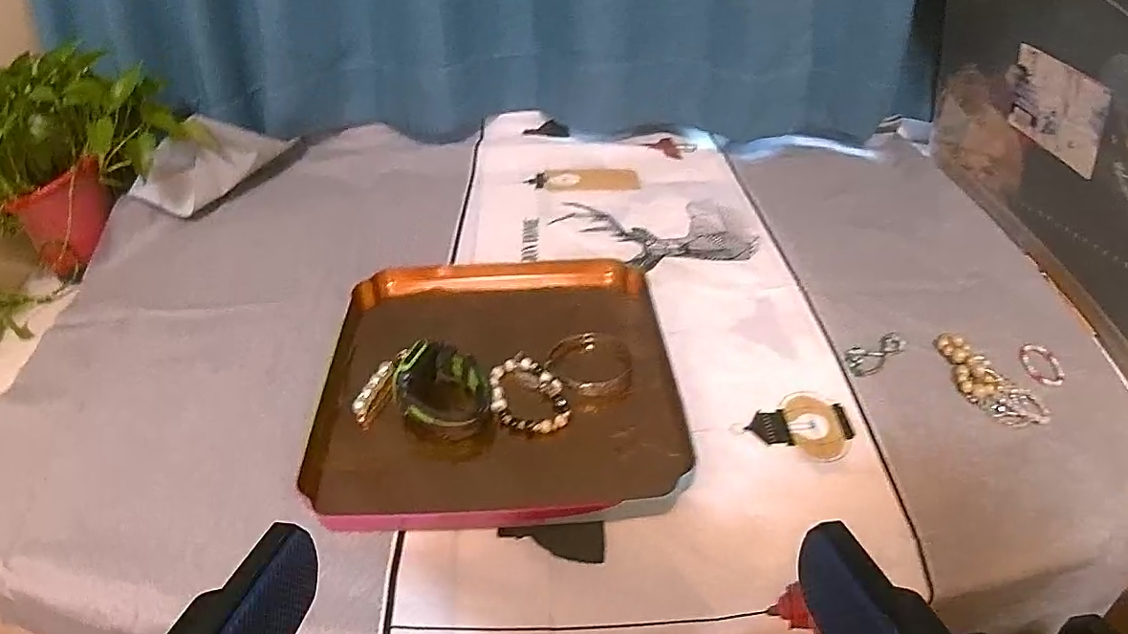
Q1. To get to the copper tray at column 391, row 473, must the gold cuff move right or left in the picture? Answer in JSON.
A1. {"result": "left"}

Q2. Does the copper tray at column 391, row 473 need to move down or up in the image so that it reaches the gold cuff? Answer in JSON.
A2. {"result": "up"}

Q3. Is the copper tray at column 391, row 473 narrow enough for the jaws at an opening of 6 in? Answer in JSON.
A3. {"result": false}

